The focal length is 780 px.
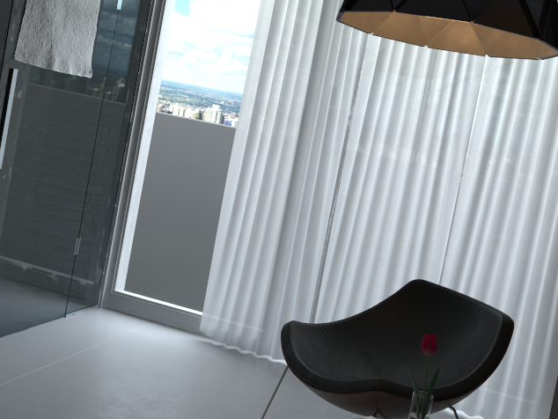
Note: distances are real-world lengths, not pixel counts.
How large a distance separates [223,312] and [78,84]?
1421mm

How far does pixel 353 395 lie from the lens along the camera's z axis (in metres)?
2.73

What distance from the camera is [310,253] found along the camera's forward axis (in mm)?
4088

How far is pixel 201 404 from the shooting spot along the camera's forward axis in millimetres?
3410

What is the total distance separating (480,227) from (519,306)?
42 cm

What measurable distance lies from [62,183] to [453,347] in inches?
81.4

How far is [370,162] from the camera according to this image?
396cm

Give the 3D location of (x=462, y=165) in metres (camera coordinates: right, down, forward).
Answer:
(0.91, -0.22, 3.82)

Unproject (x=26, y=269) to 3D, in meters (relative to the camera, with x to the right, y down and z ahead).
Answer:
(-1.23, 0.29, 3.82)

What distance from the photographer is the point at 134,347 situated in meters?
3.98

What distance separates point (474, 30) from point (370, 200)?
183 centimetres

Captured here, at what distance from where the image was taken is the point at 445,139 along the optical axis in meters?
3.81

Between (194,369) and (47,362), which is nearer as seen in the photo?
(47,362)

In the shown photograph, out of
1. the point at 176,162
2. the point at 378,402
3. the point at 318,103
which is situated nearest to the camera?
the point at 378,402

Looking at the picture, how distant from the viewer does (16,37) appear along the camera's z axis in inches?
132

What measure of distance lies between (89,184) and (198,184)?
607mm

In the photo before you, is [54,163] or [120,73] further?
[120,73]

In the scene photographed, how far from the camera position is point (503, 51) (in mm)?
2211

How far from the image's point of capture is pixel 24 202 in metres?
3.67

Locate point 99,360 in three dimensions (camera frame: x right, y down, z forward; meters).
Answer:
(-0.84, 0.71, 3.70)

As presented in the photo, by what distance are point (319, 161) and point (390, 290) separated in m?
0.76

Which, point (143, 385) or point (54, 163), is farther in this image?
point (54, 163)

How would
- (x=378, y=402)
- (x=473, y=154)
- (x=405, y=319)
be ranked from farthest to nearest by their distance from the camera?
(x=473, y=154), (x=405, y=319), (x=378, y=402)
